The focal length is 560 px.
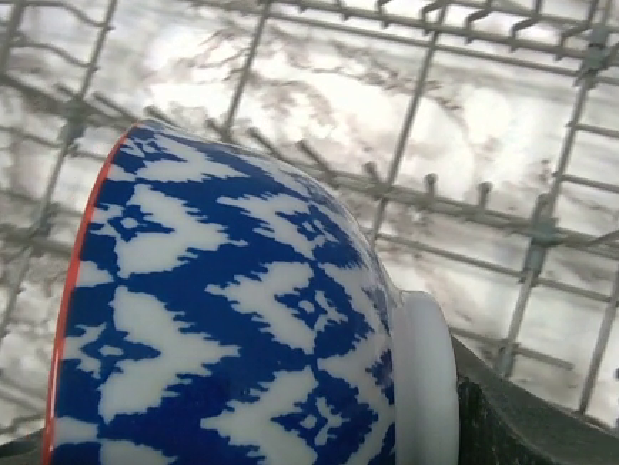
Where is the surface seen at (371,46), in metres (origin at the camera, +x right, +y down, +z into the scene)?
(0.042, -0.124, 0.381)

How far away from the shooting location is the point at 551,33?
347 mm

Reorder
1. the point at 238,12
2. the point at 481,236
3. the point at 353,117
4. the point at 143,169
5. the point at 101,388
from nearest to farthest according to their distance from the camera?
the point at 101,388 → the point at 143,169 → the point at 481,236 → the point at 353,117 → the point at 238,12

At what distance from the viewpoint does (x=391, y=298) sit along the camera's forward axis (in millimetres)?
104

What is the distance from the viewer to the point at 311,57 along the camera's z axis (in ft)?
1.28

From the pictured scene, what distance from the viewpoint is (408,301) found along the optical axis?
0.368 feet

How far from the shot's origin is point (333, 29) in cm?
38.9

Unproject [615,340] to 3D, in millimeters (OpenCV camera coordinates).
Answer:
(175, 61, 305)

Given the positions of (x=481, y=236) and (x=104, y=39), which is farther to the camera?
(x=104, y=39)

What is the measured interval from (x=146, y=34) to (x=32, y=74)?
0.09 meters

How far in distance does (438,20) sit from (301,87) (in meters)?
0.10

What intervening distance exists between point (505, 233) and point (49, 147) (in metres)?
0.33

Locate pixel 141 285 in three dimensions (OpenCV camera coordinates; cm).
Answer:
(-2.1, 0.7, 7.1)

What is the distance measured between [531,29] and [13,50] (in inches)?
14.94

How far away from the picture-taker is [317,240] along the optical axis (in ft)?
0.29

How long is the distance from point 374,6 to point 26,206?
0.941 ft

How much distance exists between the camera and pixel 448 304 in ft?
1.10

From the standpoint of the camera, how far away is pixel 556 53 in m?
0.34

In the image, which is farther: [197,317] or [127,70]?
[127,70]

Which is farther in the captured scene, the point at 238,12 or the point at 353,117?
the point at 238,12

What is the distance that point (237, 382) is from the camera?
0.222 feet

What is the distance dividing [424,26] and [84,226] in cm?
33.3

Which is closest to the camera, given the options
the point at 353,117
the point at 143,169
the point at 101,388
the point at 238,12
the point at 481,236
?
the point at 101,388
